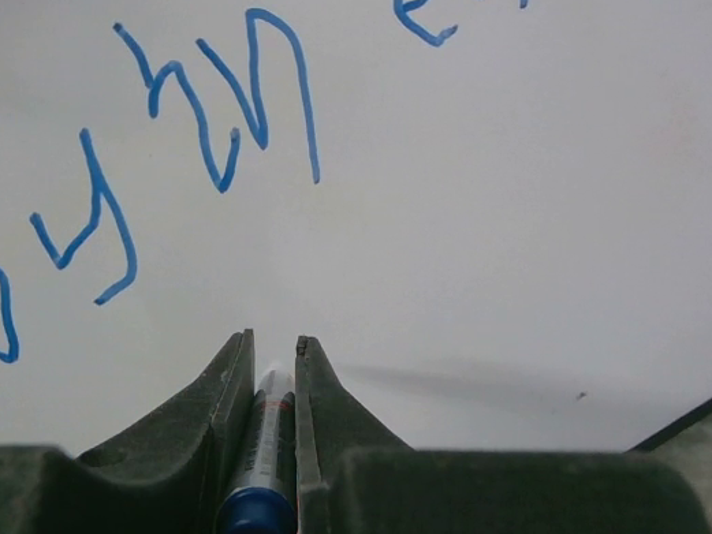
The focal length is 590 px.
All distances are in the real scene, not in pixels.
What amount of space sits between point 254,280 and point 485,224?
0.09 m

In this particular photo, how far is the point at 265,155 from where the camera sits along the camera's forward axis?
21.9 centimetres

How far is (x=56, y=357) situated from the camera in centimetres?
20.9

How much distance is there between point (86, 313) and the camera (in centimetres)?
21.0

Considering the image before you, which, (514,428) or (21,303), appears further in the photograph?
(514,428)

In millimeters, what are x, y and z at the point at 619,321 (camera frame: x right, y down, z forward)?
(109, 23, 258)

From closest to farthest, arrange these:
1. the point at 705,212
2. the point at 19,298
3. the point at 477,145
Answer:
the point at 19,298 → the point at 477,145 → the point at 705,212

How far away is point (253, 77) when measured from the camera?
215 mm

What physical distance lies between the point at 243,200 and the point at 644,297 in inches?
6.74

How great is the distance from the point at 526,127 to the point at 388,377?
11.2 centimetres

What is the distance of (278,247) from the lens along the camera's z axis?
22.3 centimetres

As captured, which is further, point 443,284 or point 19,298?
point 443,284

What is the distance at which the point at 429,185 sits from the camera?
0.23 meters

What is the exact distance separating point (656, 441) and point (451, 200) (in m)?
0.14

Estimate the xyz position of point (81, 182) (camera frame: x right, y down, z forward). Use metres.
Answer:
(-0.099, -0.031, 0.205)

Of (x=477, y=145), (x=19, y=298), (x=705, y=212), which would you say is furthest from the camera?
(x=705, y=212)

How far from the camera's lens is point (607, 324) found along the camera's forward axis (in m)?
0.26

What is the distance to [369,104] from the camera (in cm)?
22.5

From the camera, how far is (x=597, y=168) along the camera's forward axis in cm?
24.9

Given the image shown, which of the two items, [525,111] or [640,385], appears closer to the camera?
[525,111]

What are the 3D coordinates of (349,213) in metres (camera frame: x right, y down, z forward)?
(-0.003, -0.020, 0.228)

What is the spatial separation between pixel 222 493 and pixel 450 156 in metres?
0.18
